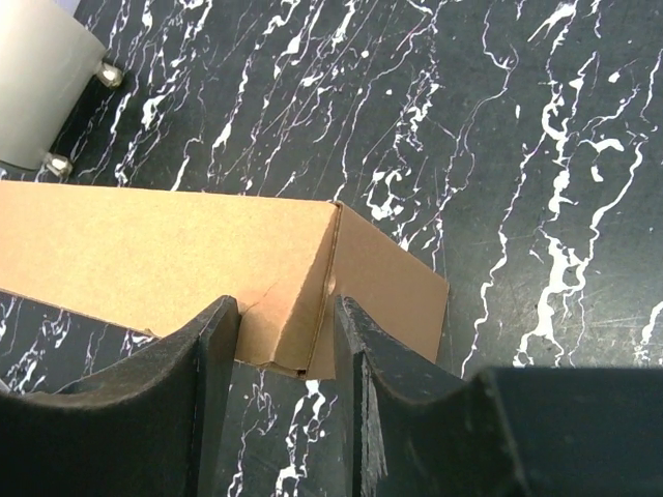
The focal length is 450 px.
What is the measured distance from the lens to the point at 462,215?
0.323 metres

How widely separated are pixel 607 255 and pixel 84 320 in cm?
47.4

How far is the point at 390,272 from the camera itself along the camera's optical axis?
0.206 meters

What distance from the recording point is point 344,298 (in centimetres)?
14.2

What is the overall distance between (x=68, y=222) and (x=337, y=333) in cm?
15.4

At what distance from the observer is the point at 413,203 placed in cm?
34.1

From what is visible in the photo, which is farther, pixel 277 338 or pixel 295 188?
pixel 295 188

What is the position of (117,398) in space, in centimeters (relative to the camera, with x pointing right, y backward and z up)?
(-3.0, -6.1, -2.1)

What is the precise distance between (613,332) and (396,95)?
23.1 cm

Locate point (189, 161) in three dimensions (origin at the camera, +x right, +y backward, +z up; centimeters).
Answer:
(-14.7, -45.5, 9.0)

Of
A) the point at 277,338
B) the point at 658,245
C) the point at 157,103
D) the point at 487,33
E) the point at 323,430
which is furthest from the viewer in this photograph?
the point at 157,103

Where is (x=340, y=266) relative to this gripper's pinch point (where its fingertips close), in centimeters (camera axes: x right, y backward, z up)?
(1.9, -1.4, 1.3)

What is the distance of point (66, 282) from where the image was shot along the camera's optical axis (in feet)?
0.621

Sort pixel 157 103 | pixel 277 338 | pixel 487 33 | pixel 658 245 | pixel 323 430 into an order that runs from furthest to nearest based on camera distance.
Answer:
pixel 157 103 → pixel 487 33 → pixel 323 430 → pixel 658 245 → pixel 277 338

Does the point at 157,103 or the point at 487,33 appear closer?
the point at 487,33

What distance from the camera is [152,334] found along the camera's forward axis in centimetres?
16.1

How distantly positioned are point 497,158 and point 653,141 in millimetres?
89

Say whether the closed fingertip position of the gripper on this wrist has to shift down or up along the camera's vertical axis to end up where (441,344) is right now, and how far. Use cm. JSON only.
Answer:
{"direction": "down", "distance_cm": 4.5}

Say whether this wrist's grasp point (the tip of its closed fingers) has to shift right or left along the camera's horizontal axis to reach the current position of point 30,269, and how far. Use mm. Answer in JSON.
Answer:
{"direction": "left", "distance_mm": 126}

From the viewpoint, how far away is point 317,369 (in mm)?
158

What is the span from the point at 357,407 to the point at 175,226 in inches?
4.79

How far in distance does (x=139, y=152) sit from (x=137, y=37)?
17.0cm

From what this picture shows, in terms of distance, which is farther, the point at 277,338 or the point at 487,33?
the point at 487,33

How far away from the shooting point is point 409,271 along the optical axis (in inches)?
9.06

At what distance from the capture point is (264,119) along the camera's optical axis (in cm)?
42.5

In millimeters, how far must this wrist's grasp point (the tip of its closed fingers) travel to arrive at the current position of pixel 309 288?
11

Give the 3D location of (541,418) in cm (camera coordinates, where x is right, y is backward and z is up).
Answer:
(1.5, -3.3, -1.2)
